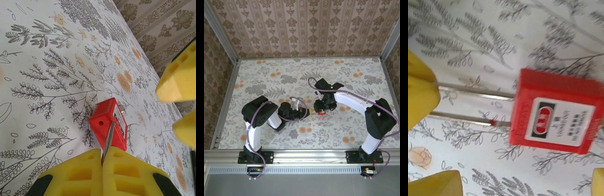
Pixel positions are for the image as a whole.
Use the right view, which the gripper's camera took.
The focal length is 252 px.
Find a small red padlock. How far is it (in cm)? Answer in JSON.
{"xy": [556, 117], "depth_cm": 12.7}
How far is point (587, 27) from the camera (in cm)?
13.8
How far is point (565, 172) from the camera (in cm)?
16.5
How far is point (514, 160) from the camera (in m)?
0.17
